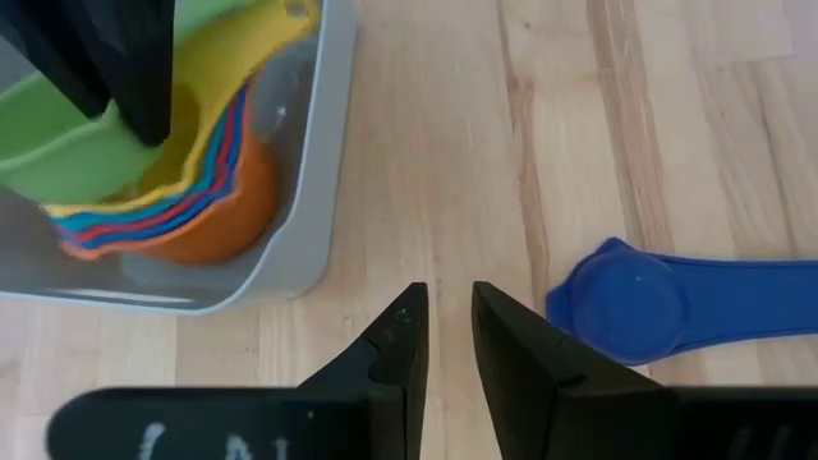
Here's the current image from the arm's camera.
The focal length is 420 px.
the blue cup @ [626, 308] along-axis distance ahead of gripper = 5.4 cm
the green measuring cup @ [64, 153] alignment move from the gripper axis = 11.6 cm to the left; 3.6 cm up
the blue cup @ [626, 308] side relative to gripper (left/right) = right
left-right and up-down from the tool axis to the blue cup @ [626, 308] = 7.9 cm to the right; 3.2 cm down
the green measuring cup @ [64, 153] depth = 12.5 cm
